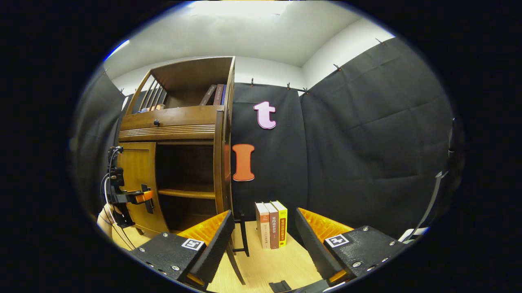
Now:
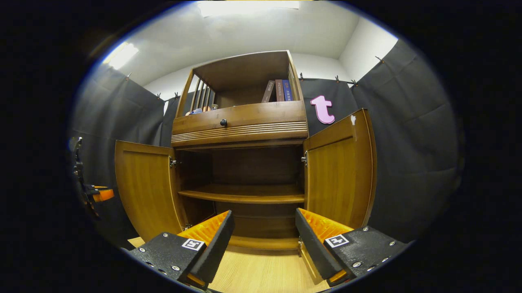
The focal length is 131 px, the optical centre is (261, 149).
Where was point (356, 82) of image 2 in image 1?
[307, 90]
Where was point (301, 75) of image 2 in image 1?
[252, 81]
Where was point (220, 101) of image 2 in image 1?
[169, 101]
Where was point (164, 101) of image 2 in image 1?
[125, 97]
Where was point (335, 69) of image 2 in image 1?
[294, 76]
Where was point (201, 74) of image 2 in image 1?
[156, 75]
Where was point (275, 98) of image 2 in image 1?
[212, 102]
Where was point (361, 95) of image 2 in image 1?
[309, 103]
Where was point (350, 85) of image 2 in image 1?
[300, 93]
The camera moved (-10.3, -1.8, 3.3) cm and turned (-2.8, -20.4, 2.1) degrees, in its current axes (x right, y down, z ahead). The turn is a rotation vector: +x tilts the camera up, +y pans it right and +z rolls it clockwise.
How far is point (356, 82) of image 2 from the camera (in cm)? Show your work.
Same point in image 1: (307, 90)
Lens distortion: too large to triangulate
Depth by eye ≈ 81.8 cm
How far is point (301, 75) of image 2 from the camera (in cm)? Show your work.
Same point in image 1: (252, 81)
Lens distortion: too large to triangulate
Depth by eye ≈ 94.2 cm
